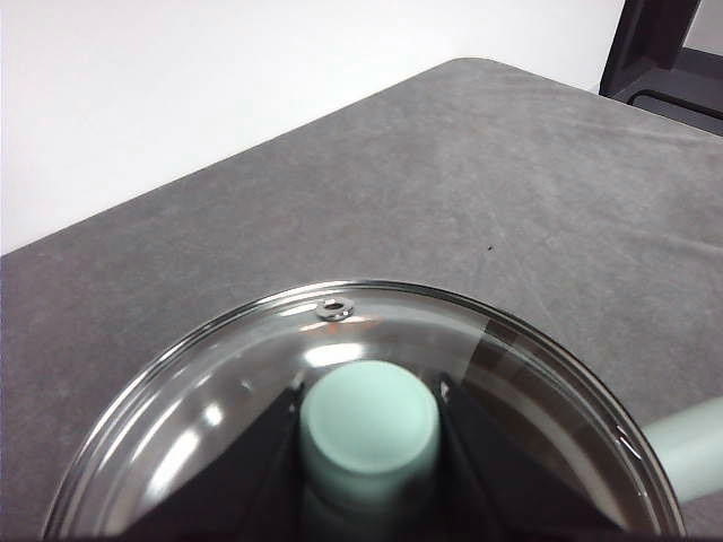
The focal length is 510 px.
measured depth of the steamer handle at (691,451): 0.189 m.
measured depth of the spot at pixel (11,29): 0.362 m.
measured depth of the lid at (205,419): 0.167 m.
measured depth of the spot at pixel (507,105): 0.651 m.
